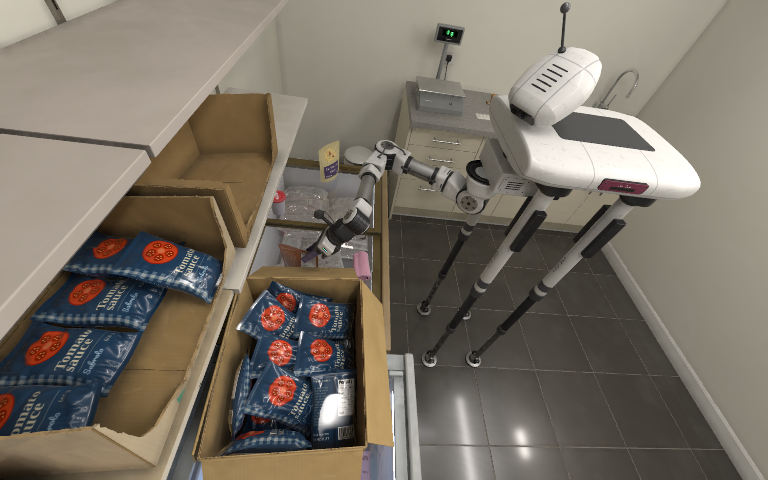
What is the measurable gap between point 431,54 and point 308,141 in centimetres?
122.1

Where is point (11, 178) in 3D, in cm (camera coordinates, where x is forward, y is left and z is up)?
(33.3, 40.7, 6.7)

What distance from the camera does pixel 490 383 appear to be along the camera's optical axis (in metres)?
1.817

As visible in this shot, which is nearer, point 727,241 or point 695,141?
point 727,241

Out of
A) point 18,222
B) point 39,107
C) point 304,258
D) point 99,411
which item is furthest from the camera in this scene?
point 304,258

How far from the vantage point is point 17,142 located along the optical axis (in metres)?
0.370

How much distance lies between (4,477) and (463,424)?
1681 millimetres

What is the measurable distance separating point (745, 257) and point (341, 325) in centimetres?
237.0

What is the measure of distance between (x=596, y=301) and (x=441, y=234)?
1283 millimetres

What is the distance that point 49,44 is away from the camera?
54.3 cm

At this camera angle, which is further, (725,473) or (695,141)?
(695,141)

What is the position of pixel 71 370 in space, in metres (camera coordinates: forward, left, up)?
(0.538, 0.552, -0.230)

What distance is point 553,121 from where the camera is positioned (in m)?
0.786

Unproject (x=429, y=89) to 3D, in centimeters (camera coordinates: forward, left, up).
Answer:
(200.7, -30.0, 99.1)

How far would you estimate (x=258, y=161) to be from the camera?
1061mm

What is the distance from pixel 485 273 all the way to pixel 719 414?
1.933 meters

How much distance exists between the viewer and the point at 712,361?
186.8cm

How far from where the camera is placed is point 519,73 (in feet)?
7.498

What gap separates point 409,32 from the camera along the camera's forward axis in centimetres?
208.4

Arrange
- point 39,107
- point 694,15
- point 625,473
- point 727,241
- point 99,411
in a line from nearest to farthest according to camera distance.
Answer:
point 39,107, point 99,411, point 625,473, point 727,241, point 694,15

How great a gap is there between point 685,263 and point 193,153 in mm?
2908

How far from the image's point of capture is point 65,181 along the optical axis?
0.341 m

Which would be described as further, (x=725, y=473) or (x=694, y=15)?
(x=694, y=15)
